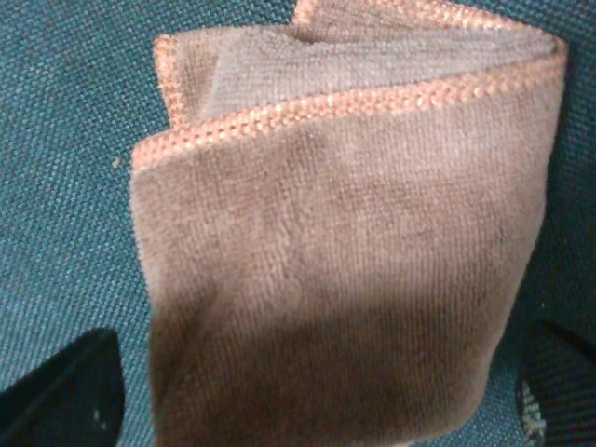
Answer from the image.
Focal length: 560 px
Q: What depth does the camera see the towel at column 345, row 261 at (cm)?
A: 11.9 centimetres
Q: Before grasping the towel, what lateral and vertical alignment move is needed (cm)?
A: right: 0.5 centimetres, then up: 2.3 centimetres
